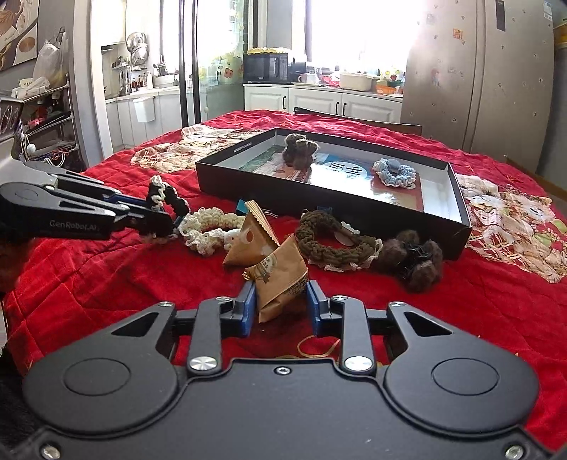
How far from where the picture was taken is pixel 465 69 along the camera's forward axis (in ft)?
3.172

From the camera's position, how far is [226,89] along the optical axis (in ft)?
6.887

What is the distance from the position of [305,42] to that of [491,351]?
2.663 meters

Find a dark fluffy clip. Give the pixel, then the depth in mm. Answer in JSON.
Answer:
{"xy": [414, 262], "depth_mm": 192}

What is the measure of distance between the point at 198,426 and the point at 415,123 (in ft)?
5.158

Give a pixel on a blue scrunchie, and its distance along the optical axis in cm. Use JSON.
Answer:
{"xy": [395, 173], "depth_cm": 36.3}

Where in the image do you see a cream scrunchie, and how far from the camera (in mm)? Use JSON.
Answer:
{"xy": [209, 230], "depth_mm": 249}

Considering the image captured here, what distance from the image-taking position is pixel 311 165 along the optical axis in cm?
40.0

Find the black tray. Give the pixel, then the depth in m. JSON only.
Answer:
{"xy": [457, 226], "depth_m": 0.204}

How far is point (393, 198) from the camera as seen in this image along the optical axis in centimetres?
31.7

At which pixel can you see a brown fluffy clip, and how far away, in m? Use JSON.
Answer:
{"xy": [301, 150], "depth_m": 0.376}

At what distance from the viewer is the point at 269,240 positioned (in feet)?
0.660

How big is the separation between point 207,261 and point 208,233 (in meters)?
0.027

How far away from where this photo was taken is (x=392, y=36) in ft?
5.493

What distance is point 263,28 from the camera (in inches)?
81.26

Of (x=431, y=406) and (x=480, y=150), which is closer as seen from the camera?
(x=431, y=406)

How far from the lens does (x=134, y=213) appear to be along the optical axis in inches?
7.46

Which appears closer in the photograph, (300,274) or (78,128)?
(300,274)

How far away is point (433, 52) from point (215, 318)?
156.8 centimetres

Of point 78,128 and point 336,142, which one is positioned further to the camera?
point 78,128

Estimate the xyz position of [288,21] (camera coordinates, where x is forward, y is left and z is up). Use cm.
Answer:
(195.2, -6.0, 189.3)

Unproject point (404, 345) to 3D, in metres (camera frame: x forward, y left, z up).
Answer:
(0.063, -0.034, -0.034)

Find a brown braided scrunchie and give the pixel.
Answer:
[333,241]
